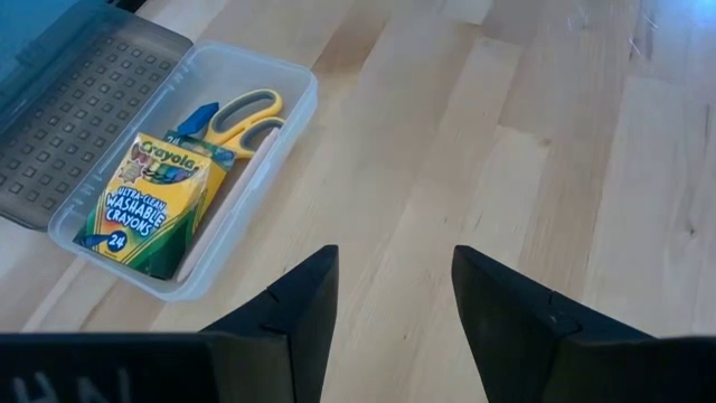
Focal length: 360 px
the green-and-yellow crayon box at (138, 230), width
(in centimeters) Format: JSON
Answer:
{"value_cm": 7.5}
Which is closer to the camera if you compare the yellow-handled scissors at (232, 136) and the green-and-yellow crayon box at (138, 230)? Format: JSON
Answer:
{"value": "green-and-yellow crayon box"}
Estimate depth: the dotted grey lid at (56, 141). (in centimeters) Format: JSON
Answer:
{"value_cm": 33.9}
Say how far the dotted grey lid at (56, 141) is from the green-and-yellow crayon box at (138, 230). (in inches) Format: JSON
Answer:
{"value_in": 6.3}
